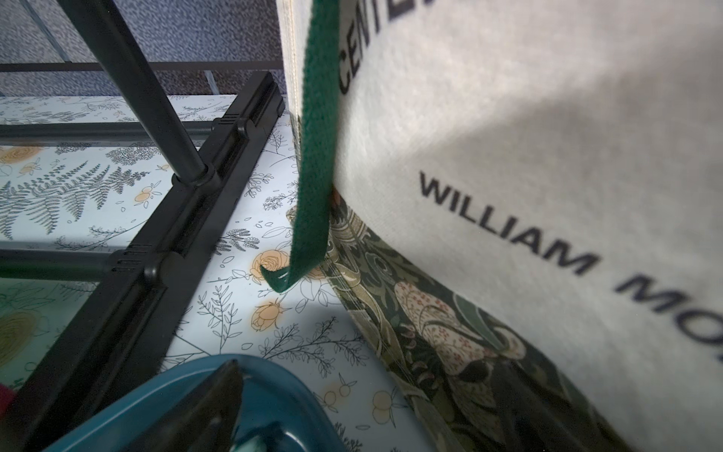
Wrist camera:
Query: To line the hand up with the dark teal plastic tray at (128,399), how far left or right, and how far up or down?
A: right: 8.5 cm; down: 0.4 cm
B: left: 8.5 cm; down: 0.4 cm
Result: B: left: 8.5 cm; down: 0.4 cm
